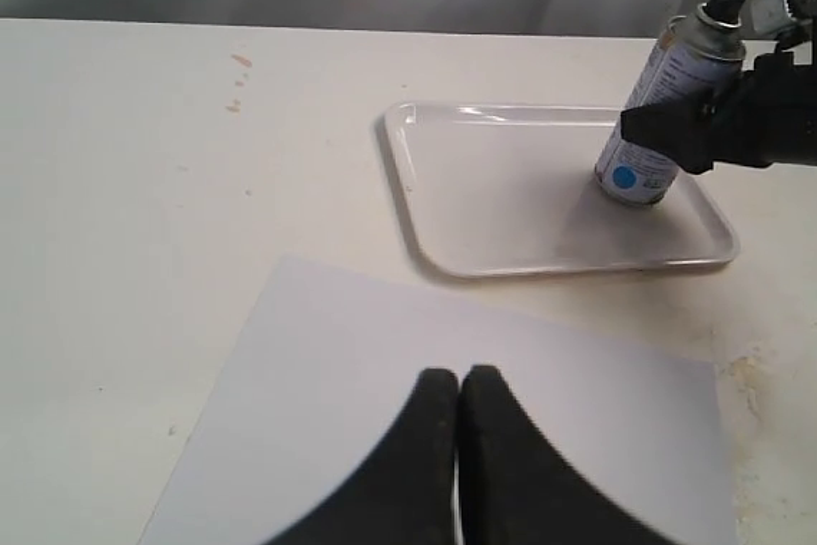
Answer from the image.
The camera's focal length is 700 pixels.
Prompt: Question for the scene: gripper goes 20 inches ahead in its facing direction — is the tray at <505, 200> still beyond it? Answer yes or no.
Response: no

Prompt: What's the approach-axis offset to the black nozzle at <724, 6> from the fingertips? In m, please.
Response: About 0.39 meters along the axis.

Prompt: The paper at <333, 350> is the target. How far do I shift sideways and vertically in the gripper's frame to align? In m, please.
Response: Aligning the claw with the paper at <333, 350> in the end effector's frame takes 0.08 meters to the left and 0.13 meters down.

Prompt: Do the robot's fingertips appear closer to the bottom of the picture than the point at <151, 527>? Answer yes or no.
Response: No.

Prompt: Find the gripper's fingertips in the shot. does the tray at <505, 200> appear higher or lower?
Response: The tray at <505, 200> is higher in the shot.

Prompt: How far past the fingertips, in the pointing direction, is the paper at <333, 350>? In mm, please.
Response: 275 millimeters forward.

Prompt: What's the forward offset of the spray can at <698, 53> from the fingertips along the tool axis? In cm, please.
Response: 38 centimeters forward.

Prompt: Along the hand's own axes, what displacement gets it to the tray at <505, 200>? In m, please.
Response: In the end effector's own frame, reaching the tray at <505, 200> takes a move of 0.04 meters to the right, 0.08 meters down and 0.43 meters forward.

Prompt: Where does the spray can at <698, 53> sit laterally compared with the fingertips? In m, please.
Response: Something like 0.16 meters to the right.

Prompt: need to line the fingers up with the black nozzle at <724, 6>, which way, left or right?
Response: The answer is right.

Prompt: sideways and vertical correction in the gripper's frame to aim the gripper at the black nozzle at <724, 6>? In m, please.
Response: The gripper should go 0.17 meters to the right and 0.06 meters up.

